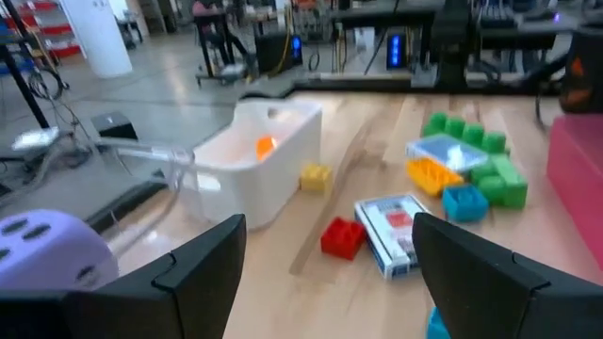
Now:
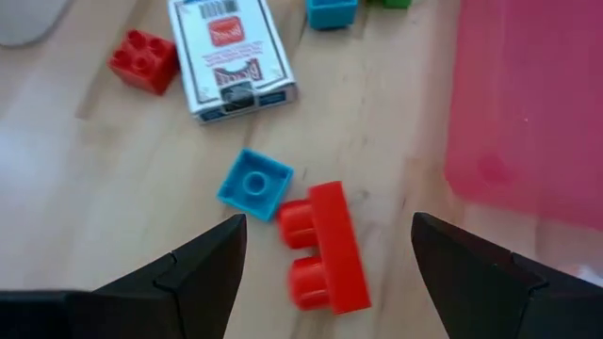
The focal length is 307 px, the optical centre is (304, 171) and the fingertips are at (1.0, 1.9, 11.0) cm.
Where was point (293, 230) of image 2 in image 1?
out of view
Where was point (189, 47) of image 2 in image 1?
[375, 227]
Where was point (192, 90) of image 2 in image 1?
[384, 251]
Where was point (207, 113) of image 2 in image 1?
[397, 267]
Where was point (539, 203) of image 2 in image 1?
out of view
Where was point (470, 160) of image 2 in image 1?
out of view
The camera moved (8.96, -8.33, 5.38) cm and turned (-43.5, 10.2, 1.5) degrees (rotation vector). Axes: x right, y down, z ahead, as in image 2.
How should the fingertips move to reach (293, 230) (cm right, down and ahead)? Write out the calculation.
Match in image 1: out of view, so can't triangulate
Estimated depth ≈ 15.9 cm
Right of the camera = (x - centre x) * depth / focal length = (293 - 304) * 15.9 / 307 = -0.6 cm
Down from the camera = (y - centre y) * depth / focal length = (230 - 171) * 15.9 / 307 = 3.1 cm
Offset = (right, down, depth) - fingertips = (-0.6, 3.1, 15.9) - (1.0, 1.9, 11.0) = (-1.6, 1.2, 4.9) cm
Would closing now pinch that exact spot? no
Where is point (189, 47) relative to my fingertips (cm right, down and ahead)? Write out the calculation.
Match in image 1: (375, 227)
Lens distortion: small
Corrected for the turn = (375, 227) rotated by (43.5, -10.2, -1.5) degrees = (322, -30)
Shift in x = 322 - 189 = 133 px
Pixels from centre = 322 - 304 = 18 px
Depth = (focal length * move right - pixels from centre * move ahead) / shift = (307 * 8.96 - 18 * 5.38) / 133 = (2750.72 - 96.84) / 133 = 2653.88 / 133 = 20.0 cm
Right of the camera ≈ -7.5 cm
Down from the camera ≈ -8.2 cm
Offset = (right, down, depth) - fingertips = (-7.5, -8.2, 20.0) - (1.0, 1.9, 11.0) = (-8.5, -10.1, 9.0) cm
Would closing now pinch that exact spot? no
